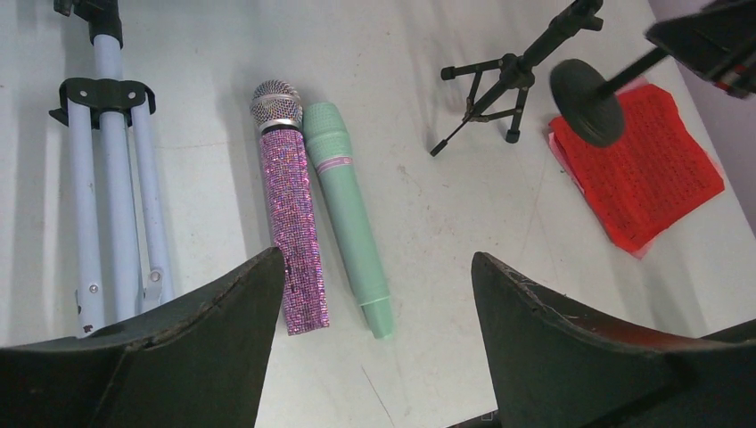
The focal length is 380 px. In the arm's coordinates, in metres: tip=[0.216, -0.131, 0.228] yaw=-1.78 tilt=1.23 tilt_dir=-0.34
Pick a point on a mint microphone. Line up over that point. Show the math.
Mint microphone: at (324, 129)
Going straight down, the gripper lands at: (303, 306)
Error right in the image: about 0.009 m
Error up in the image: about 0.165 m
Image right, in the arm's axes = (cos(yaw), sin(yaw)) = (cos(-1.78), sin(-1.78)) = (-0.208, -0.978)
Image up, in the arm's axes = (-sin(yaw), cos(yaw)) = (0.978, -0.208)
Move = error right * image right + error up * image up = 0.009 * (-0.208, -0.978) + 0.165 * (0.978, -0.208) = (0.159, -0.043) m
New position = tip + move = (0.216, -0.131) + (0.159, -0.043) = (0.375, -0.174) m
Distance to move = sqrt(0.159^2 + (-0.043)^2) = 0.165 m
Already lined up (within 0.02 m)? 0.165 >= 0.02, so no
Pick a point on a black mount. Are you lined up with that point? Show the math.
Black mount: at (579, 18)
Going straight down, the gripper lands at: (303, 306)
Error right in the image: about 0.185 m
Error up in the image: about 0.217 m
Image right, in the arm's axes = (cos(yaw), sin(yaw)) = (cos(-1.78), sin(-1.78)) = (-0.208, -0.978)
Image up, in the arm's axes = (-sin(yaw), cos(yaw)) = (0.978, -0.208)
Move = error right * image right + error up * image up = 0.185 * (-0.208, -0.978) + 0.217 * (0.978, -0.208) = (0.174, -0.226) m
New position = tip + move = (0.216, -0.131) + (0.174, -0.226) = (0.390, -0.357) m
Distance to move = sqrt(0.174^2 + (-0.226)^2) = 0.285 m
Lined up (within 0.02 m)? 0.285 >= 0.02, so no
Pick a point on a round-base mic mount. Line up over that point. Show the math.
Round-base mic mount: at (589, 107)
Going straight down, the gripper lands at: (303, 306)
Error right in the image: about 0.294 m
Error up in the image: about 0.218 m
Image right, in the arm's axes = (cos(yaw), sin(yaw)) = (cos(-1.78), sin(-1.78)) = (-0.208, -0.978)
Image up, in the arm's axes = (-sin(yaw), cos(yaw)) = (0.978, -0.208)
Move = error right * image right + error up * image up = 0.294 * (-0.208, -0.978) + 0.218 * (0.978, -0.208) = (0.152, -0.333) m
New position = tip + move = (0.216, -0.131) + (0.152, -0.333) = (0.368, -0.464) m
Distance to move = sqrt(0.152^2 + (-0.333)^2) = 0.366 m
Already lined up (within 0.02 m)? 0.366 >= 0.02, so no
